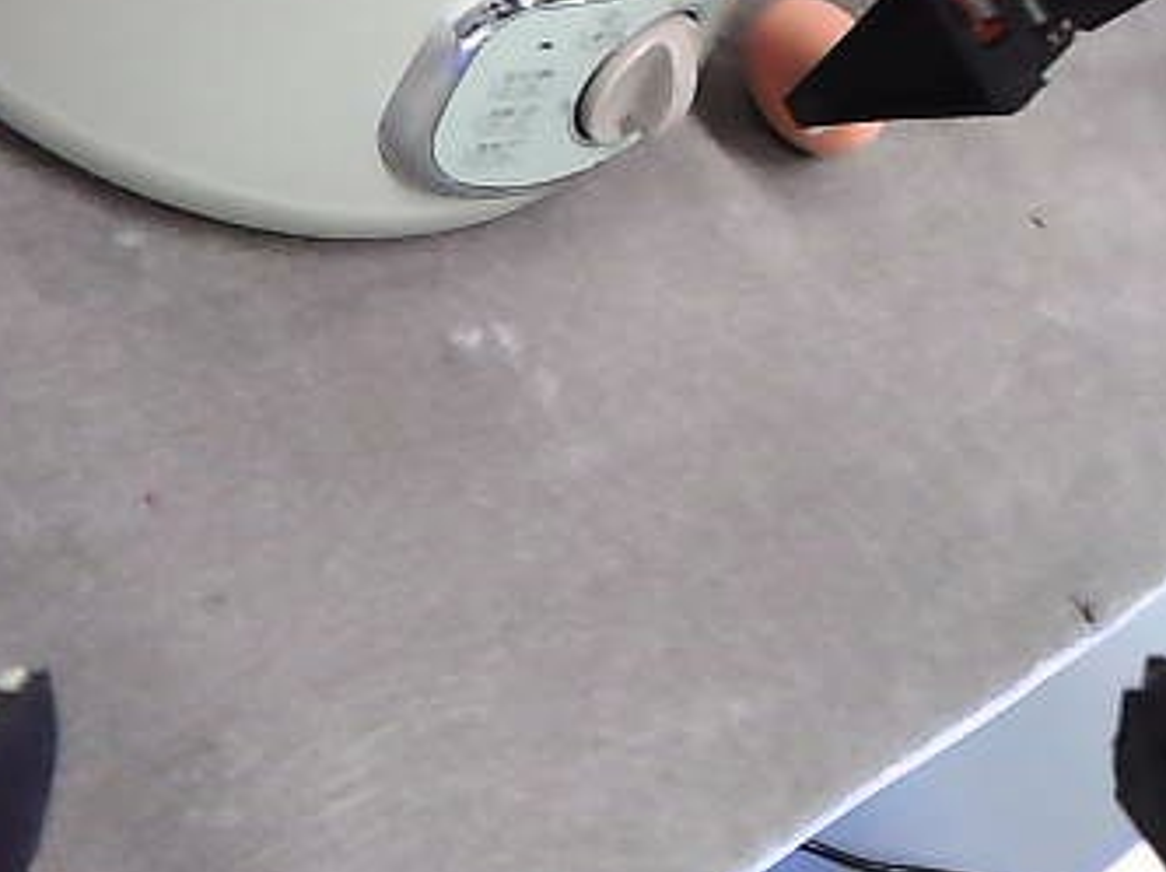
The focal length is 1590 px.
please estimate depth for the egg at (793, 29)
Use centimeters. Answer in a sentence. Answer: From the viewpoint of this photo, the egg at (793, 29) is 53.0 cm away.
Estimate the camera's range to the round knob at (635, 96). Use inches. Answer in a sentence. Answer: From where the picture was taken, the round knob at (635, 96) is about 15.5 in away.
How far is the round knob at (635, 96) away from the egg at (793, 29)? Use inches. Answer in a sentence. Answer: The round knob at (635, 96) and the egg at (793, 29) are 6.1 in apart.
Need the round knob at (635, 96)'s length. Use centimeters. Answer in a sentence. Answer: At full length, the round knob at (635, 96) measures close to 3.8 cm.
